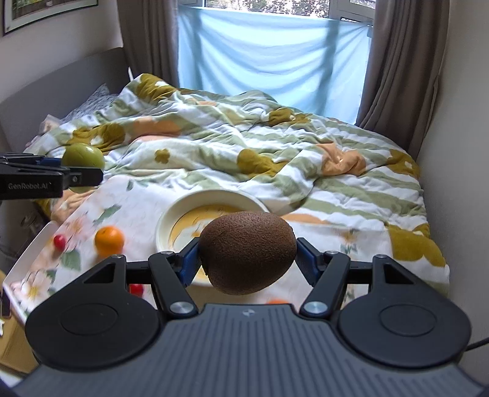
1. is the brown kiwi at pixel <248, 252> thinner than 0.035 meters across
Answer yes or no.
no
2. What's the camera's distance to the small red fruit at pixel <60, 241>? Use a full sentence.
Looking through the camera, the small red fruit at pixel <60, 241> is about 327 millimeters away.
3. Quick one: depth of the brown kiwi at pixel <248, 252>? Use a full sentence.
The distance from the camera to the brown kiwi at pixel <248, 252> is 111 millimeters.
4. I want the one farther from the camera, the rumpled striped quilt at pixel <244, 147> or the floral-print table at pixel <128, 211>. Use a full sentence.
Between the rumpled striped quilt at pixel <244, 147> and the floral-print table at pixel <128, 211>, the greater distance from the camera belongs to the rumpled striped quilt.
